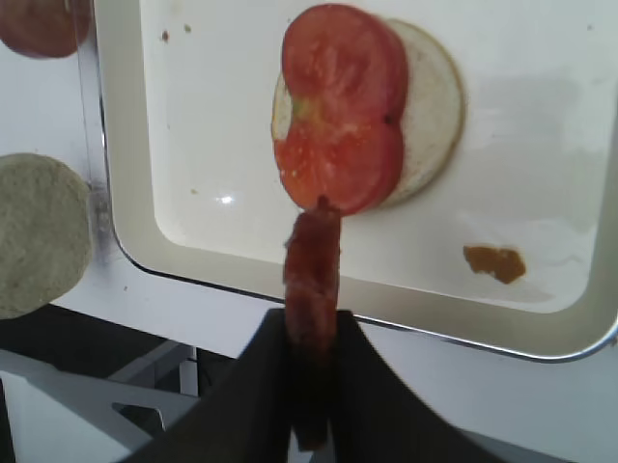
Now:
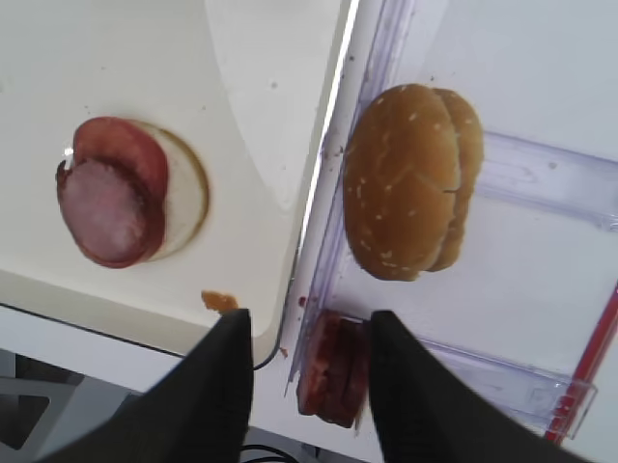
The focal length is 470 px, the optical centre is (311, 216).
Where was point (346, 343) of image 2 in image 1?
out of view
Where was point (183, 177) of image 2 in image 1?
[432, 71]
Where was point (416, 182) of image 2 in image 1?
out of view
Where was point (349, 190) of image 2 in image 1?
out of view
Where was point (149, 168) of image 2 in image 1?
[386, 62]
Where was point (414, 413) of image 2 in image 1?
on the gripper
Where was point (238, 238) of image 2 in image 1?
[514, 160]
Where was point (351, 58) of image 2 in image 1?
out of view
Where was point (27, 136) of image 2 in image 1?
[223, 79]
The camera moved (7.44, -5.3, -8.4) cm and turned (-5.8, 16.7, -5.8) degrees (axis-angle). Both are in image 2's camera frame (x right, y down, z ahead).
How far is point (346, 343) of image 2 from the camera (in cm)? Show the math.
In image 1: out of view, so can't triangulate
Depth ≈ 25.8 cm
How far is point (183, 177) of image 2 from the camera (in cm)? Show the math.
In image 1: (432, 71)
Lens distortion: small
Without the rotation = (432, 71) rotated by (5.8, -16.7, 5.8) degrees = (311, 29)
Shift in y = 29 - 177 = -148 px
Pixels from centre = 29 - 216 = -187 px
Depth = (focal length · move down - pixels from centre · move ahead) / shift = (470 · (-5.3) - (-187) · (-8.4)) / (-148) = (-2491 - 1570.8) / (-148) = -4061.8 / (-148) = 27.4 cm
